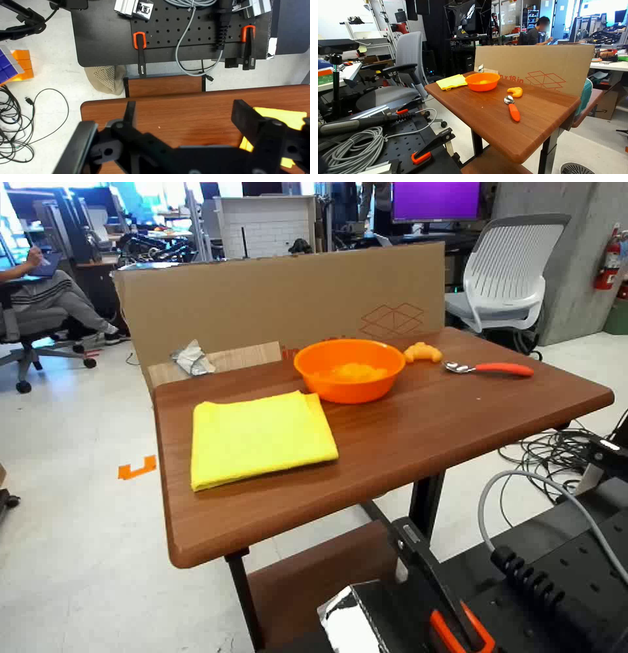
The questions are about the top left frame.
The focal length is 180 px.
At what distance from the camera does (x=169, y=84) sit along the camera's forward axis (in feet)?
3.516

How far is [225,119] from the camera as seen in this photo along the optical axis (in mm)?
461

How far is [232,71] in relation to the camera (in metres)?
1.242

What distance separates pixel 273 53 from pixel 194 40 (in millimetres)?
221

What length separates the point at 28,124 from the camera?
123.5 cm

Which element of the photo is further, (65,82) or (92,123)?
(65,82)

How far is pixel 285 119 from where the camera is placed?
0.465 m

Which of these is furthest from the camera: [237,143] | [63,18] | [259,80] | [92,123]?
[259,80]

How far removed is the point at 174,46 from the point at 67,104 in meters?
1.033

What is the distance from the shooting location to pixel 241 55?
0.493m

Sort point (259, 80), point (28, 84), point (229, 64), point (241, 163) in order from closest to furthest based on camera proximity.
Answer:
point (241, 163) → point (229, 64) → point (28, 84) → point (259, 80)

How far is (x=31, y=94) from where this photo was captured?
119.3 centimetres

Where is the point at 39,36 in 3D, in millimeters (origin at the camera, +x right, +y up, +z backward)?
(-719, 316, -1115)

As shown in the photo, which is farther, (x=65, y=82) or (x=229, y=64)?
(x=65, y=82)

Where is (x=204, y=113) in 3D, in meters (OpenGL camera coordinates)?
(0.127, -0.067, -0.454)

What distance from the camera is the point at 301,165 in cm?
11.2

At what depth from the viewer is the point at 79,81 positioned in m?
1.205

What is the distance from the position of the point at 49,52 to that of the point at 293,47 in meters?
1.247

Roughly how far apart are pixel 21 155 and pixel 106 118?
4.127ft

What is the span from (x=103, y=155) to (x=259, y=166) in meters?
0.086

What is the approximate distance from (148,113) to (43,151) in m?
1.229

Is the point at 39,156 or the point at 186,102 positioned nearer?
the point at 186,102

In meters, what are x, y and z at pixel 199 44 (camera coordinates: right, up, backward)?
(0.120, 0.115, -0.478)
